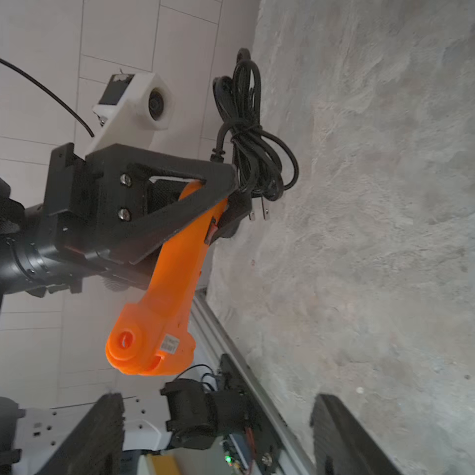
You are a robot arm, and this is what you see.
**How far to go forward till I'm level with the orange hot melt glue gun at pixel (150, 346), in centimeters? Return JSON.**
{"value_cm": 6.7}

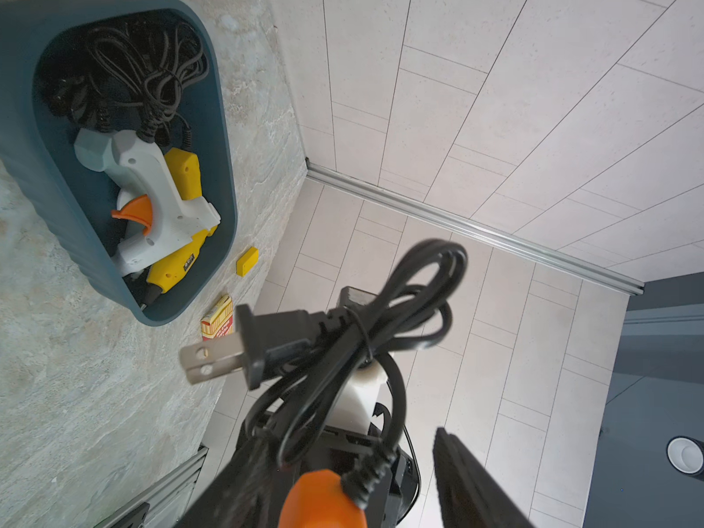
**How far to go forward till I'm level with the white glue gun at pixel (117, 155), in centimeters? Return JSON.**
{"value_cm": 15.4}

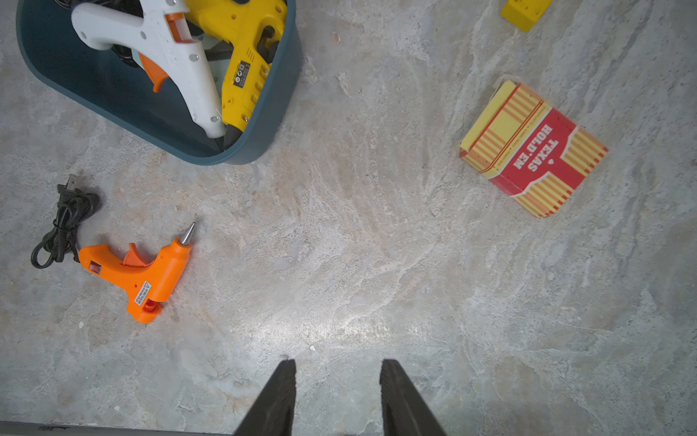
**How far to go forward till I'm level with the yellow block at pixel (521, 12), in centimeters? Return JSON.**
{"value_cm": 20.4}

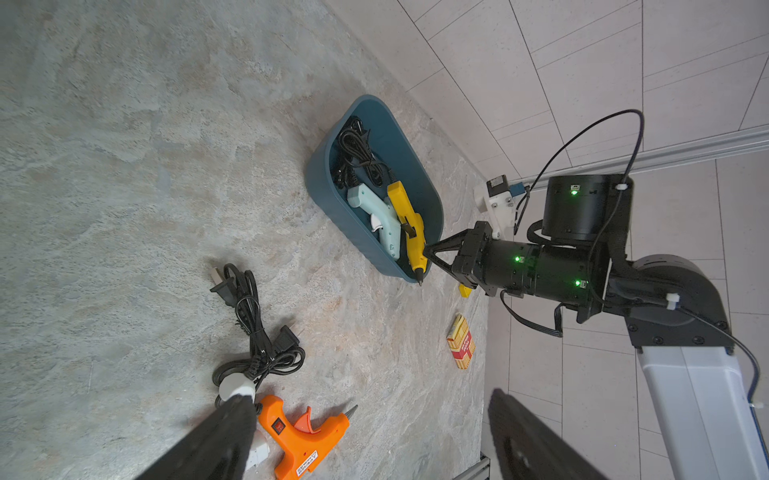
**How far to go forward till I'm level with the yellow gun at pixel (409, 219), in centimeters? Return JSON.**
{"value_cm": 35.0}

